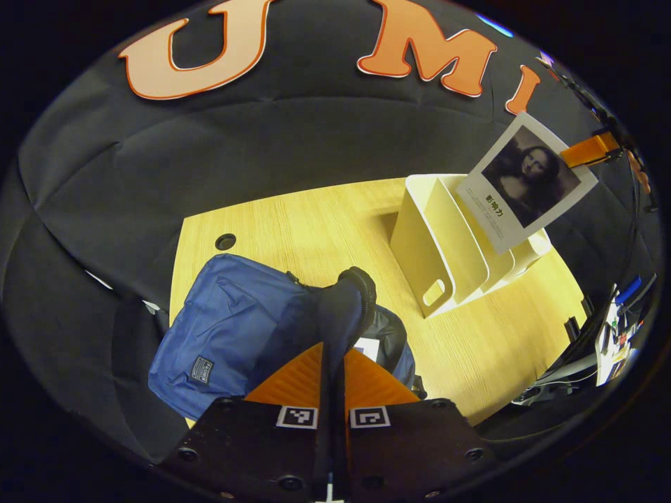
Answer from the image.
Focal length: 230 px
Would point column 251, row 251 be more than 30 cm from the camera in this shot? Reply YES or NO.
YES.

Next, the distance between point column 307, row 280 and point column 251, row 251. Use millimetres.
165 mm

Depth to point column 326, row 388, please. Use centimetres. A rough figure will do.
It's about 9 cm away.

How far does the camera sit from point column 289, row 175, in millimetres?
Somewhere near 566 mm.

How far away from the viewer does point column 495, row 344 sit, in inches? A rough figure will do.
It's about 15 in away.

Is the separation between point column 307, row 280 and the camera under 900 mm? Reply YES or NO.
YES.

